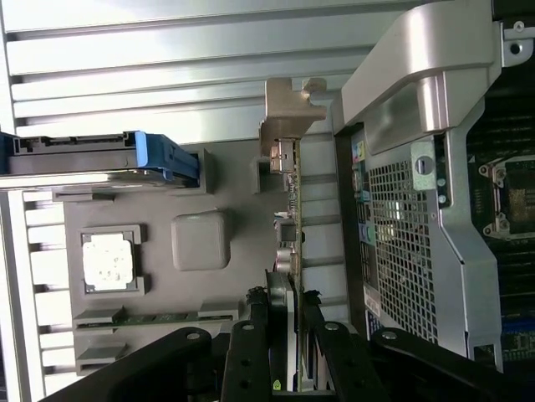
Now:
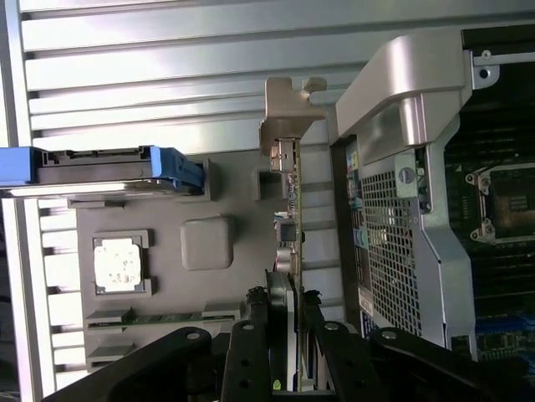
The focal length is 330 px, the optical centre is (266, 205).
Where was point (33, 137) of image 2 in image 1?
[16, 125]
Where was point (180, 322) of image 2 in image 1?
[176, 322]
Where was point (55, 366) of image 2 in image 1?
[44, 368]
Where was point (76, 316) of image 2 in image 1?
[65, 316]
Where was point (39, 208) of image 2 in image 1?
[25, 202]
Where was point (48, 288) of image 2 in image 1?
[35, 286]
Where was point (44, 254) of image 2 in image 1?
[31, 250]
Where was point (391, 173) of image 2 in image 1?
[401, 164]
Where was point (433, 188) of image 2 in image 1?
[454, 179]
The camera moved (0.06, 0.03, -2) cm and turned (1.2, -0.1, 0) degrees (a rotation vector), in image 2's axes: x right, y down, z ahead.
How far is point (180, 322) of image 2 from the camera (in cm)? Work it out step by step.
Match in image 1: (176, 322)
Lens distortion: small
With the camera's turn undone = (176, 322) rotated by (-1.2, 0.1, 0) degrees = (176, 330)
Disparity in y = 330 - 322 = 8 px, too small to triangulate
Depth by eye ≈ 30.7 cm
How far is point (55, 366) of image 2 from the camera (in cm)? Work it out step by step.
Match in image 1: (44, 368)
Lens distortion: small
With the camera's turn undone = (44, 368) rotated by (-1.2, 0.1, 0) degrees = (42, 376)
Disparity in x = 42 - 55 = -13 px
Pixels from centre = 42 - 266 = -224 px
Depth = (focal length · move right - pixels from centre · move ahead) / disparity = (330 · 0.06 - (-224) · (-2)) / (-13) = (19.8 - 448) / (-13) = -428.2 / (-13) = 32.9 cm
